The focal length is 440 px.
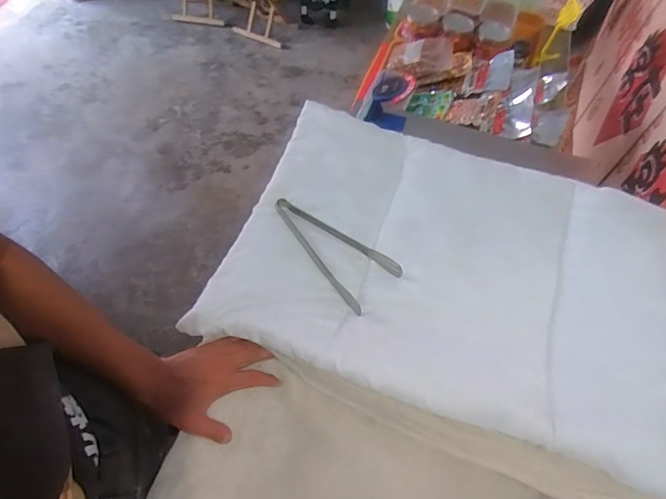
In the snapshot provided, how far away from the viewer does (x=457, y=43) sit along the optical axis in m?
1.388

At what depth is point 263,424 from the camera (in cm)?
60.2

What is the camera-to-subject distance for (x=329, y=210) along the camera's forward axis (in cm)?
75.5

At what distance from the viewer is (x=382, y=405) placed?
0.617m

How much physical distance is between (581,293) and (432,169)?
0.321m

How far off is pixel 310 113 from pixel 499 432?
638 millimetres

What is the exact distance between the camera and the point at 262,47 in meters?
2.674

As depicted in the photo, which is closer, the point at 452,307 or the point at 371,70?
the point at 452,307

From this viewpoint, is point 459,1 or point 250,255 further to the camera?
point 459,1

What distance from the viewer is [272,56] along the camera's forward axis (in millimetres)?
2687

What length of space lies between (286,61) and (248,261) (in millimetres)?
2308

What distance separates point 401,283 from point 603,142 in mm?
1291

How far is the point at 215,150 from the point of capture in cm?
219.2

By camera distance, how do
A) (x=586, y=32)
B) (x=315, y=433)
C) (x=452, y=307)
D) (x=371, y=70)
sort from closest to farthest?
1. (x=315, y=433)
2. (x=452, y=307)
3. (x=371, y=70)
4. (x=586, y=32)

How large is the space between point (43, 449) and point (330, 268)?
455 millimetres

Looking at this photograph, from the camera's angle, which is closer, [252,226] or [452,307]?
[452,307]

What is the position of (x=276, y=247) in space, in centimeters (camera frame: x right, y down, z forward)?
(-9.2, -0.4, 71.6)

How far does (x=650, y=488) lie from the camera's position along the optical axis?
54.4 centimetres

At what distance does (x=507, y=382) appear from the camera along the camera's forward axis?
60.0cm

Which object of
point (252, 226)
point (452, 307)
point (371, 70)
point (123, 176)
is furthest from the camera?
point (123, 176)

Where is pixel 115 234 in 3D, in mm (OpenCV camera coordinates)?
(-912, -64, 1849)

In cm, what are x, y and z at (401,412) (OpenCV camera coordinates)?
(9.4, 22.5, 61.1)

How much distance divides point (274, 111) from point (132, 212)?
36.12 inches
